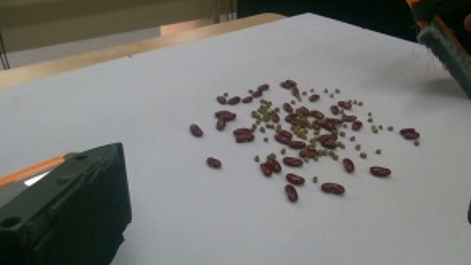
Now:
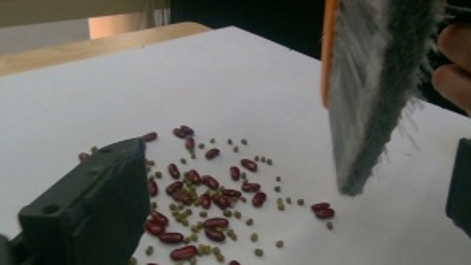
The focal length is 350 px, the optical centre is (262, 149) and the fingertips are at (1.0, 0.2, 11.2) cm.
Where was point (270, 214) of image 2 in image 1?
[367, 135]
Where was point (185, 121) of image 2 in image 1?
[289, 77]
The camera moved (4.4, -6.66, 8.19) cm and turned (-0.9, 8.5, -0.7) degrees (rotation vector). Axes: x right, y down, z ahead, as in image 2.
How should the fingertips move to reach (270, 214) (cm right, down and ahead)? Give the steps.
Match in image 1: (367, 135)
Lens distortion: small
With the camera's turn undone = (367, 135) rotated by (0.9, -8.5, 0.7) degrees = (313, 131)
Disparity in y = 131 - 214 = -83 px
Pixels from centre = 131 - 149 = -18 px
Depth = (focal length * move down - pixels from centre * move ahead) / disparity = (350 * (-6.66) - (-18) * 8.19) / (-83) = (-2331 - (-147.42)) / (-83) = -2183.58 / (-83) = 26.3 cm
Right of the camera = (x - centre x) * depth / focal length = (270 - 262) * 26.3 / 350 = 0.6 cm
Down from the camera = (y - centre y) * depth / focal length = (214 - 149) * 26.3 / 350 = 4.9 cm
Offset = (right, down, depth) - fingertips = (0.6, 4.9, 26.3) - (1.0, 0.2, 11.2) = (-0.4, 4.7, 15.1) cm
Between the fingers? no
